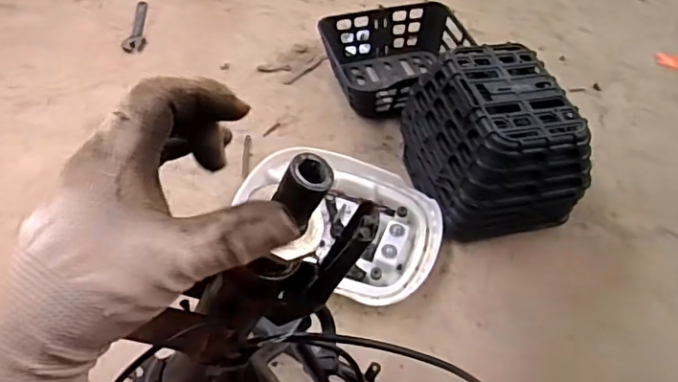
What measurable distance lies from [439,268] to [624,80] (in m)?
0.866

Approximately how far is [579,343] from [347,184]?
20.86 inches

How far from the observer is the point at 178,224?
0.246 m

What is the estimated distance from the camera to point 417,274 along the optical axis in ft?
3.332

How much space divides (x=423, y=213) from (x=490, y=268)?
0.541 feet

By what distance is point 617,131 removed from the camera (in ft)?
4.376

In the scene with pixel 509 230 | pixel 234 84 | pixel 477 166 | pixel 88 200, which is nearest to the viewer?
pixel 88 200

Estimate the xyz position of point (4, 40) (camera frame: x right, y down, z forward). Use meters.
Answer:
(-0.833, -0.377, 1.435)

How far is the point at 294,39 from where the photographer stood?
1.476m

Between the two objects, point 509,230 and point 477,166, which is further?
point 509,230

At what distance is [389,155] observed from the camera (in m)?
1.226

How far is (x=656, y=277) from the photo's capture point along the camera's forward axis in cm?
109.3

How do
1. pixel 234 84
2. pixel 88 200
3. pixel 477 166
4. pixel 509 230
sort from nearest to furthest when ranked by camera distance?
pixel 88 200, pixel 477 166, pixel 509 230, pixel 234 84

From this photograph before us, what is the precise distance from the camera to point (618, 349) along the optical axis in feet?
3.190

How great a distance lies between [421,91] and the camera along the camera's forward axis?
3.712ft

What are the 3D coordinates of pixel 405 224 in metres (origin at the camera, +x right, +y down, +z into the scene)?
(0.129, 0.063, 1.067)

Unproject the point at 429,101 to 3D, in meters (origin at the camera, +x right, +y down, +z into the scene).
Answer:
(0.179, -0.175, 1.091)

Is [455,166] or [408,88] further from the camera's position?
[408,88]

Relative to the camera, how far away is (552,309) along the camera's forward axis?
3.292 ft

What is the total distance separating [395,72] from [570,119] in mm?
524

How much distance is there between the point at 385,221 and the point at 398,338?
0.237 meters

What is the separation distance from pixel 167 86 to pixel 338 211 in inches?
33.54

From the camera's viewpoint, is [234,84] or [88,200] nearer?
[88,200]
